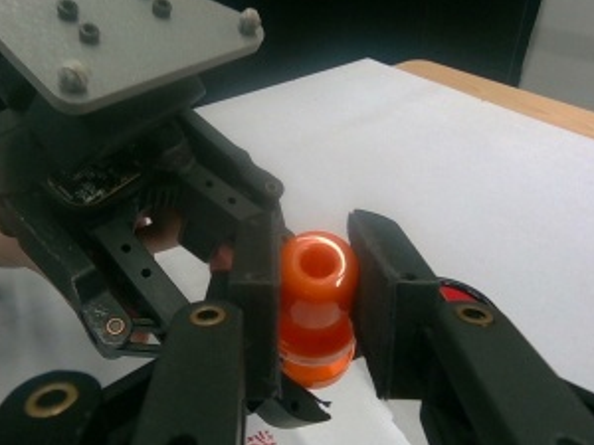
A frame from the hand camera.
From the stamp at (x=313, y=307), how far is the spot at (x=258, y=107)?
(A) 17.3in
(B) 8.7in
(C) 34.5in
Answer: A
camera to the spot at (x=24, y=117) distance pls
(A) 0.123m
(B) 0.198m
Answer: A
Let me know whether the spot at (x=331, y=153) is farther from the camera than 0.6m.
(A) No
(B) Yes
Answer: A
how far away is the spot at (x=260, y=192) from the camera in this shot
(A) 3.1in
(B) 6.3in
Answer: B
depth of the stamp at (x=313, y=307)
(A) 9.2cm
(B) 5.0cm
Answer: A
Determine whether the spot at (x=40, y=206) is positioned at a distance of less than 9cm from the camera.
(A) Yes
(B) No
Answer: B
